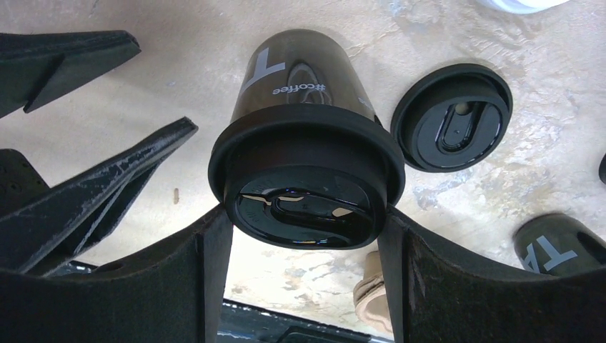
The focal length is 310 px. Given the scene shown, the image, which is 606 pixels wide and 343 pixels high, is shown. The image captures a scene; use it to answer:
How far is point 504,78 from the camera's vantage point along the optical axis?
22.0cm

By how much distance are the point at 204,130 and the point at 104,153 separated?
0.272 feet

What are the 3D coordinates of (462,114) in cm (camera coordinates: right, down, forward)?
(10.9, -4.4, 22.0)

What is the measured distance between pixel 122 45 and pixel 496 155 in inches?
10.91

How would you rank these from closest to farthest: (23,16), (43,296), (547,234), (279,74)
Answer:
(43,296), (279,74), (23,16), (547,234)

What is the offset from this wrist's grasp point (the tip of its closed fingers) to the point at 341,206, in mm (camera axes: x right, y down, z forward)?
(16, -3, -19)

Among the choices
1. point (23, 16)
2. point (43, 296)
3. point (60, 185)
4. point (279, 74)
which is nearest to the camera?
point (43, 296)

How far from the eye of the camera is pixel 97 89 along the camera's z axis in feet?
0.687

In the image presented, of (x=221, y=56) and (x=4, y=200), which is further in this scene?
(x=221, y=56)

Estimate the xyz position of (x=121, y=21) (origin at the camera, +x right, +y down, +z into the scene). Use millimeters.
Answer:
(-113, -93, 184)

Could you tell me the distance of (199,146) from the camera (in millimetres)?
242

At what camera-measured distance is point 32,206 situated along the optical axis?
0.344 feet

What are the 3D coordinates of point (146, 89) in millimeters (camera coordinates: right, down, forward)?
(-111, -60, 211)

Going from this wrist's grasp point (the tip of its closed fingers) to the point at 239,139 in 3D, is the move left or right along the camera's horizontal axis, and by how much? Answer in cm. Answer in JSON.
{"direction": "left", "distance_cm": 2.5}

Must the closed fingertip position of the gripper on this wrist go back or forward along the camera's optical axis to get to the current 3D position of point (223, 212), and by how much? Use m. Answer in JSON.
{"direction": "back", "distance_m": 0.024}

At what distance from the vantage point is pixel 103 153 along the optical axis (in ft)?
0.792

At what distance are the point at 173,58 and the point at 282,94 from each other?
113mm

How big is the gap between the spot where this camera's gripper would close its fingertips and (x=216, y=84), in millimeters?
117

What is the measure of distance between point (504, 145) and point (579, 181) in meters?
0.101

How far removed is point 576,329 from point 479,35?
0.218m

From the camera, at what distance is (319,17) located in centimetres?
18.9

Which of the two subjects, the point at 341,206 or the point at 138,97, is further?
the point at 138,97

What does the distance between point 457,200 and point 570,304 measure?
287mm

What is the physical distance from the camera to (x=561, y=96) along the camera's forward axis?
231 mm

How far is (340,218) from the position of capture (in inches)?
5.51

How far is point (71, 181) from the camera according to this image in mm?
116

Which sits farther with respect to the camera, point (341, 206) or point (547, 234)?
point (547, 234)
